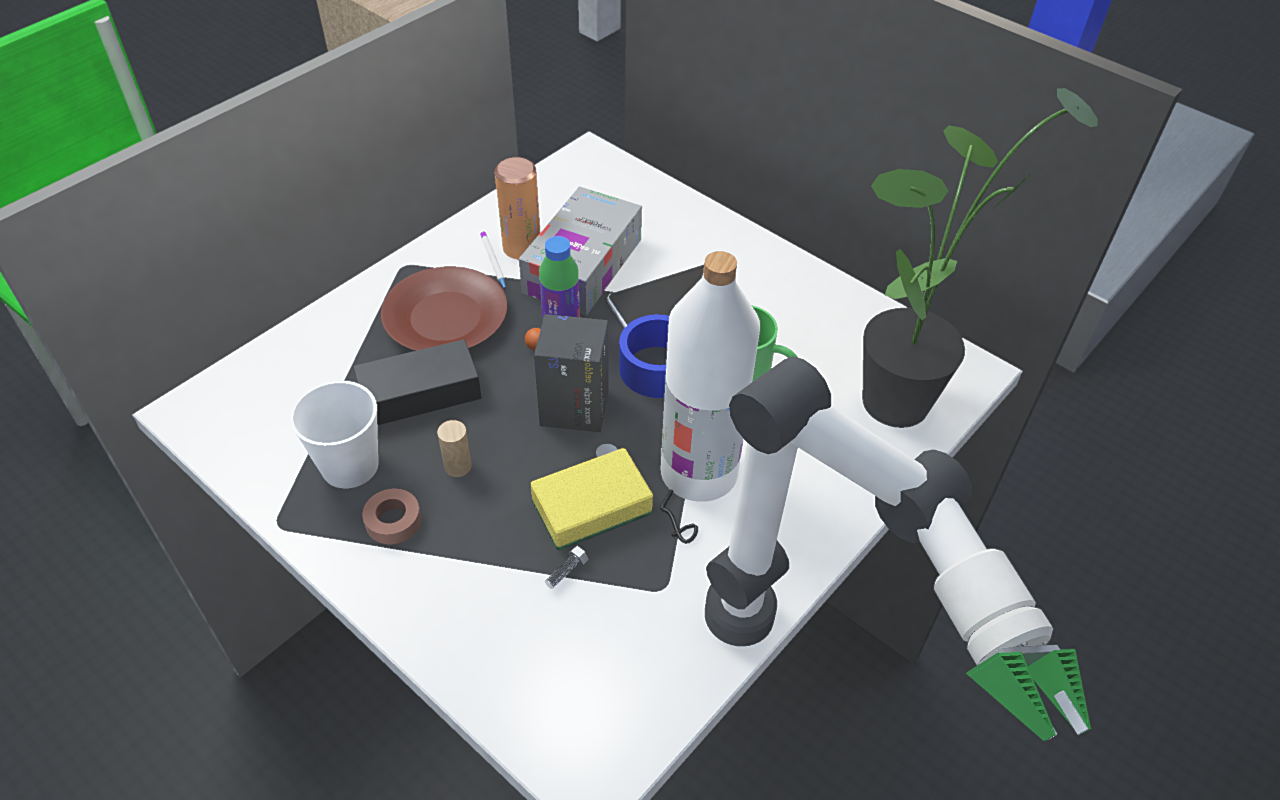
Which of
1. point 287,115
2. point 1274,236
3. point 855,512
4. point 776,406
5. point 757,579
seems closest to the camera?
point 776,406

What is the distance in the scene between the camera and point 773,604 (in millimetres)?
1036

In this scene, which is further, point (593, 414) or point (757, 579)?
point (593, 414)

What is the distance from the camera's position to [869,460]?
2.699 ft

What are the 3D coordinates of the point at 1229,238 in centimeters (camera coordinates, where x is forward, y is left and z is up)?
(288.0, -161.6, 44.3)

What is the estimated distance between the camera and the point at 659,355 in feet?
4.276

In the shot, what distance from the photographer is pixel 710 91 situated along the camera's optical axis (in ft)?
5.004

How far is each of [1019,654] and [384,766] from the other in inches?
55.53

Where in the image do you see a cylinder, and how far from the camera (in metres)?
(454, 448), 1.136 metres

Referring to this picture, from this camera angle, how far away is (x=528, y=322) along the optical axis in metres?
1.337

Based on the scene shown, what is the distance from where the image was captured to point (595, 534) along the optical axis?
112.1 centimetres

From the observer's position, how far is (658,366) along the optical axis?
48.24 inches

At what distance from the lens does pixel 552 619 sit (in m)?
1.060

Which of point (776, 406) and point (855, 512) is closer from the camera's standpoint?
point (776, 406)

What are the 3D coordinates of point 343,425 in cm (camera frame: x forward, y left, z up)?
(117.7, 33.2, -2.9)

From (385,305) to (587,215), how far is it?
0.287 m

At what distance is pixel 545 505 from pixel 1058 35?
68.69 inches

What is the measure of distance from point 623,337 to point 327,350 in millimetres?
369
